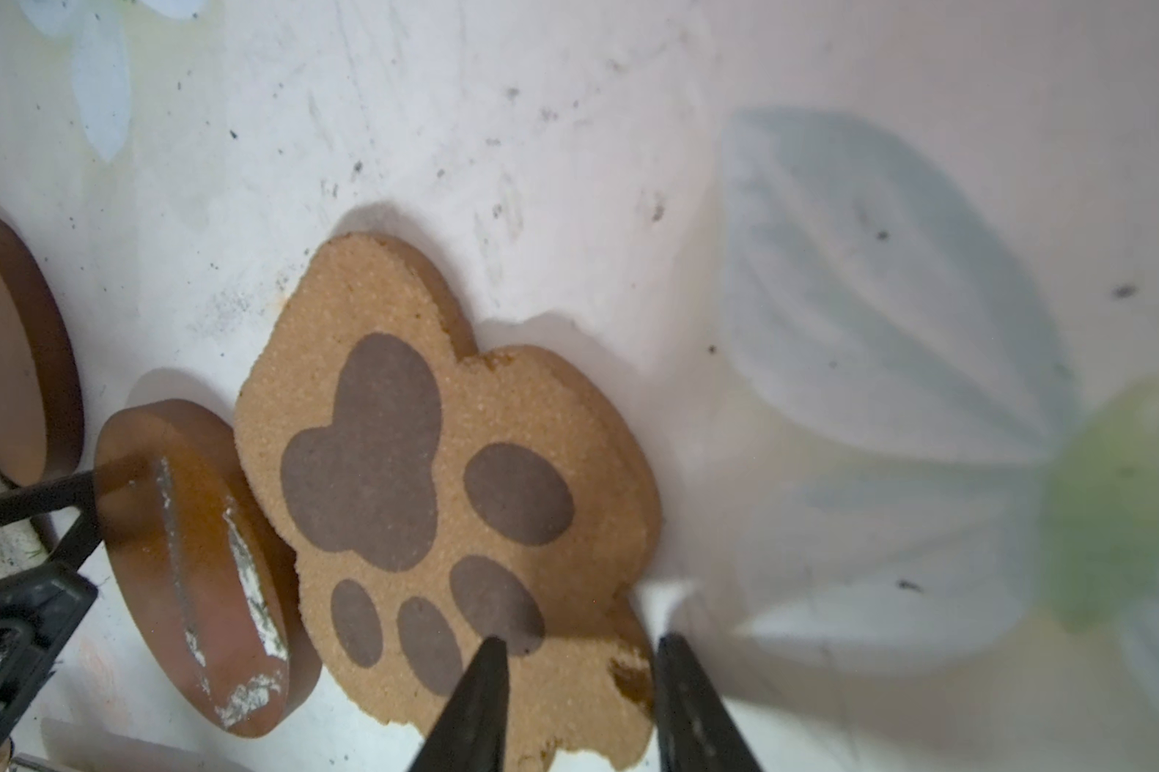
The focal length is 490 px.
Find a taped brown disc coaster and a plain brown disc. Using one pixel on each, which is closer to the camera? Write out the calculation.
Taped brown disc coaster: at (200, 560), depth ≈ 15.3 cm
Plain brown disc: at (0, 331), depth ≈ 19.0 cm
Compare the depths: 15.3 < 19.0
Answer: taped brown disc coaster
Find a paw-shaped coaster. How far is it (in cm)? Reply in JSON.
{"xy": [449, 474], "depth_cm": 10.3}
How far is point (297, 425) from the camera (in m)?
0.123
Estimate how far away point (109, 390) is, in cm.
18.4
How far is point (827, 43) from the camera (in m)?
0.065
